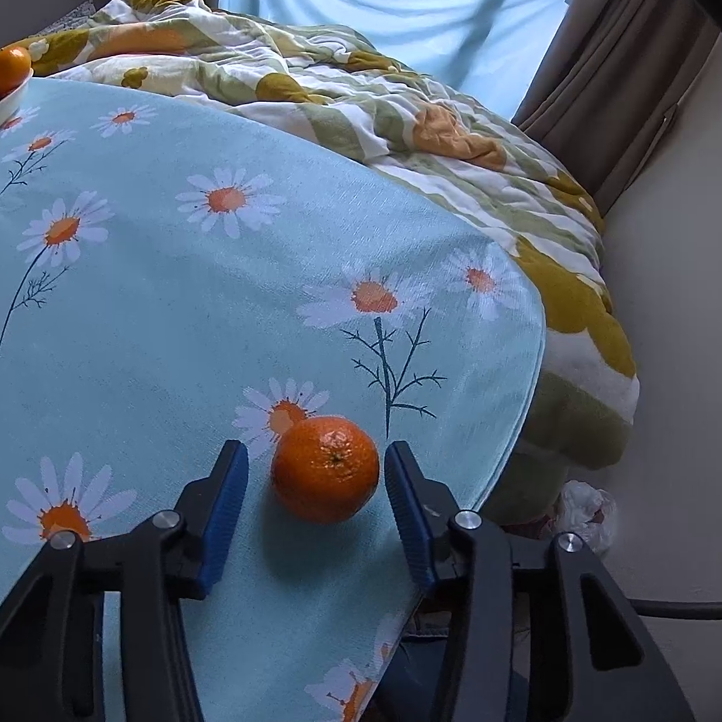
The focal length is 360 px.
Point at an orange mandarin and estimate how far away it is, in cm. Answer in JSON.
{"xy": [326, 469], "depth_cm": 10.4}
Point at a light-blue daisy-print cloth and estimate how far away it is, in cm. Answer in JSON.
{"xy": [207, 289], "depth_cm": 15.5}
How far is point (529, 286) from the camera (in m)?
0.185
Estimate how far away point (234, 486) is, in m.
0.100
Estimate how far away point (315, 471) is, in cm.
10.4
